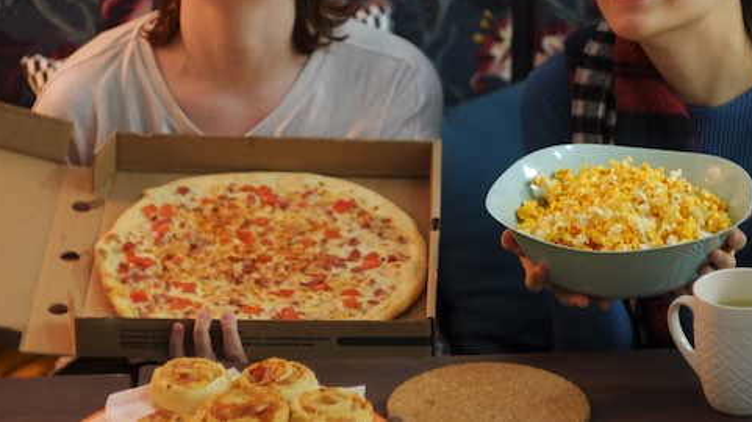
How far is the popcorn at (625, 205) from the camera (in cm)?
156.6
